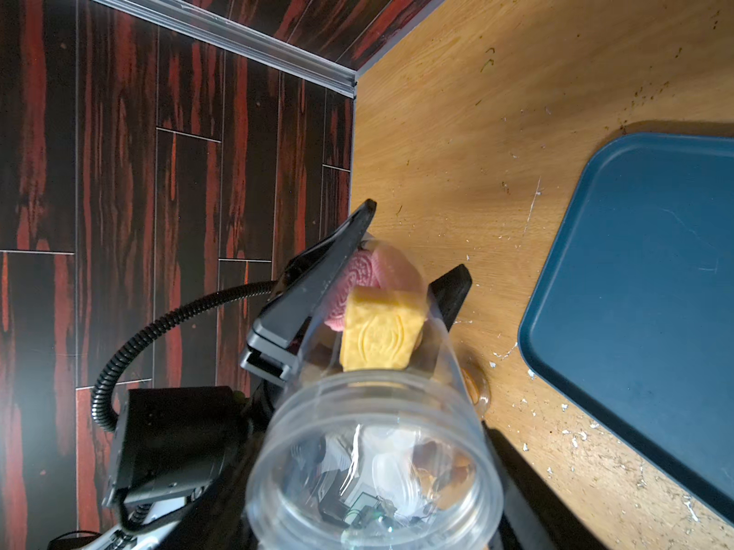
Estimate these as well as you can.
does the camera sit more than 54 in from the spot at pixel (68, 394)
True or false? False
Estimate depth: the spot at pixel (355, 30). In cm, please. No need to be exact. 59 cm
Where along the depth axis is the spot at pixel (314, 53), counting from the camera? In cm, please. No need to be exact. 67 cm
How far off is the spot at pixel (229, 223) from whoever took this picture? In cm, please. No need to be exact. 67 cm
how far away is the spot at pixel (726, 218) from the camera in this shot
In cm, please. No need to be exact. 21 cm
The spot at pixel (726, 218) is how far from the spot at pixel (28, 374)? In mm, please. 922 mm
